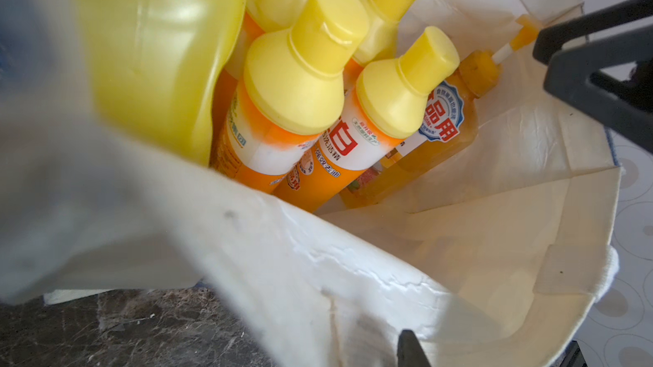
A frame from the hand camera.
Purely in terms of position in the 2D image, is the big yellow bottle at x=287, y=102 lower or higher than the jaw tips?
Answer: higher
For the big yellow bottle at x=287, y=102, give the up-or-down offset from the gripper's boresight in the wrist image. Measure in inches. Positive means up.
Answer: 2.5
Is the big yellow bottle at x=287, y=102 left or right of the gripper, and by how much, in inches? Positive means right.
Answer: -1.4
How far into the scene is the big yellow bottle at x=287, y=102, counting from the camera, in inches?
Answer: 5.1
